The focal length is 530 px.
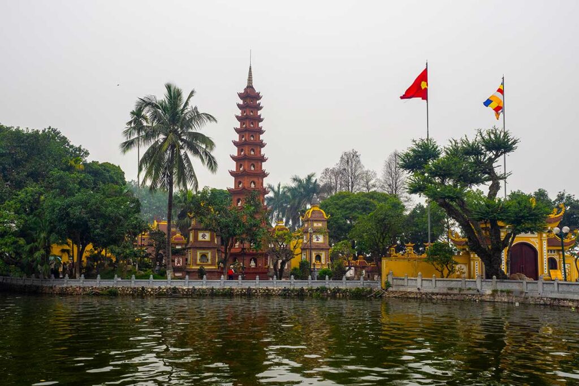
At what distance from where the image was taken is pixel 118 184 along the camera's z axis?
202ft

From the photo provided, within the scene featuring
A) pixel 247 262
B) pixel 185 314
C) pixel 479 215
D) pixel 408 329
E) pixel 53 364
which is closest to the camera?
pixel 53 364

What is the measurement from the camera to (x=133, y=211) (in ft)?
135

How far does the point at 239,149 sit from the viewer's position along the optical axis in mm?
54844

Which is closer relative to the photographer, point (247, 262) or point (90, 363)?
point (90, 363)

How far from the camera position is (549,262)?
4231 centimetres

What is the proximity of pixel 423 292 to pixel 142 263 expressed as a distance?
25181 millimetres

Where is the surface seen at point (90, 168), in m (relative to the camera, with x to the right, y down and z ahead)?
(-21.52, -2.69, 57.06)

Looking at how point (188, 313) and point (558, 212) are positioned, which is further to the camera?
point (558, 212)

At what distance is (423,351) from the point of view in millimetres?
13484

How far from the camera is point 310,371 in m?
11.0

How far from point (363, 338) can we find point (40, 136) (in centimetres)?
4085

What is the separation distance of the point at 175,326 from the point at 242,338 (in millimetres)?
3879

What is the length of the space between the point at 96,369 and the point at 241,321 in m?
9.39

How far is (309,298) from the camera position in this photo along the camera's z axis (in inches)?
1379

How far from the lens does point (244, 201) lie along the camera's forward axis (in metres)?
52.2

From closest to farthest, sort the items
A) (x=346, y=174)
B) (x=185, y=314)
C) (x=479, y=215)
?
1. (x=185, y=314)
2. (x=479, y=215)
3. (x=346, y=174)

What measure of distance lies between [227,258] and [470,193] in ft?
63.1

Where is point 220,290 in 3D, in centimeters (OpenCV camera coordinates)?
(-477, 675, 3666)

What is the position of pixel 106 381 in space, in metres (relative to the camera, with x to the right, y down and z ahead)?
(-3.46, 3.55, 9.96)

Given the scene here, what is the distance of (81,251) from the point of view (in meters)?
39.9

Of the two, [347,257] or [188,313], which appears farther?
[347,257]

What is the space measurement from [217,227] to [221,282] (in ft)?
20.2
